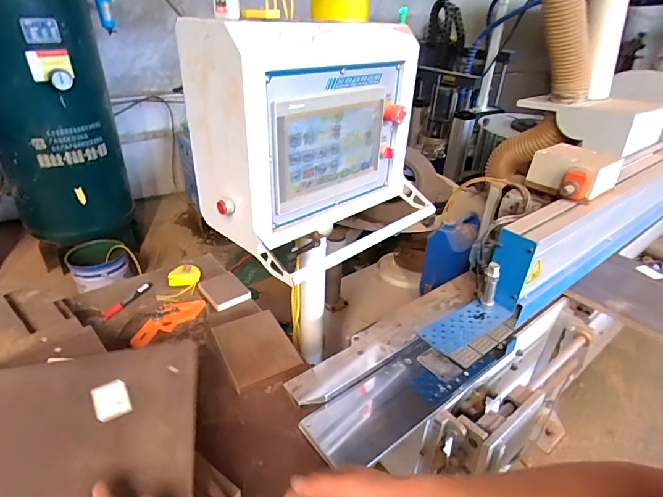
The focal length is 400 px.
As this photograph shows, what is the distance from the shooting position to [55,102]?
2.077 metres

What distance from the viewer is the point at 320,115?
2.236 ft

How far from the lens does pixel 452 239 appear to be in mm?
1235

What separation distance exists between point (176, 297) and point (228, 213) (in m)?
0.419

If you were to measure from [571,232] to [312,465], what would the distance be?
0.766 meters

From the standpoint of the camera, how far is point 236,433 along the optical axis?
27.68 inches

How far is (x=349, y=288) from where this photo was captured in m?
1.581

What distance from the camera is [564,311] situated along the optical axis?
3.556ft

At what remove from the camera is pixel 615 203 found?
1.102 m

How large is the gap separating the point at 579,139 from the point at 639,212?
298mm

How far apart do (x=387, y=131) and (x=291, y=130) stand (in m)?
0.271

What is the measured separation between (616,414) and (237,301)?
174.1 centimetres

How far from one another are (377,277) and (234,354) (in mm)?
918

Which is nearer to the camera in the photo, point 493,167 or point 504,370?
point 504,370

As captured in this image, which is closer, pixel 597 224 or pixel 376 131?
pixel 376 131

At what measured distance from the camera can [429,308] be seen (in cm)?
97.0

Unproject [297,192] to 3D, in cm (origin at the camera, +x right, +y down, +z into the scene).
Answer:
(-6.0, -10.0, 71.2)

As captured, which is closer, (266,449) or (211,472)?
(211,472)

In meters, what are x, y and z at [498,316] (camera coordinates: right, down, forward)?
(0.364, 0.147, 0.873)

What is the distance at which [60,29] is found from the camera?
198.7 centimetres

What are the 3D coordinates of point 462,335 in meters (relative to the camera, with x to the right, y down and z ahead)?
(0.265, 0.177, 0.812)

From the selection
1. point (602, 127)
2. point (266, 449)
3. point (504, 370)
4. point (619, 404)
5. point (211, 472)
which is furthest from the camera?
point (619, 404)

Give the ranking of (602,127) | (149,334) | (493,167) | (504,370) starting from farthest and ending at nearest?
(493,167) → (602,127) → (504,370) → (149,334)
